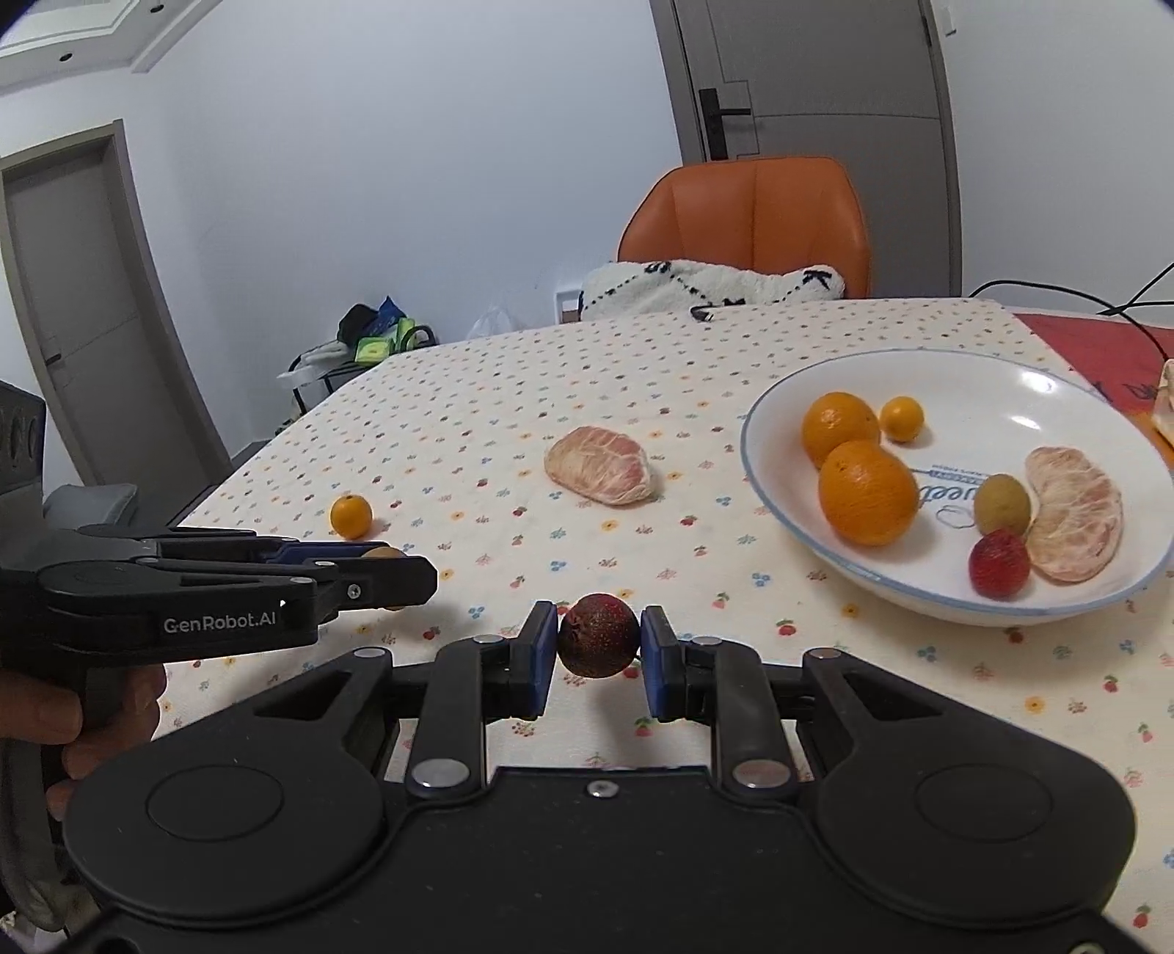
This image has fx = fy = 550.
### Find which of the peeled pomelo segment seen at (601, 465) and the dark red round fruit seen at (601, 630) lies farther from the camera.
The peeled pomelo segment

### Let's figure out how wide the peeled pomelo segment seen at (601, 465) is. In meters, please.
0.037 m

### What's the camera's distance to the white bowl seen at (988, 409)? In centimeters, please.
24.6 cm

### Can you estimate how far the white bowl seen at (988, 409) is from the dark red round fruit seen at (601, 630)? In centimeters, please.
25.5 cm

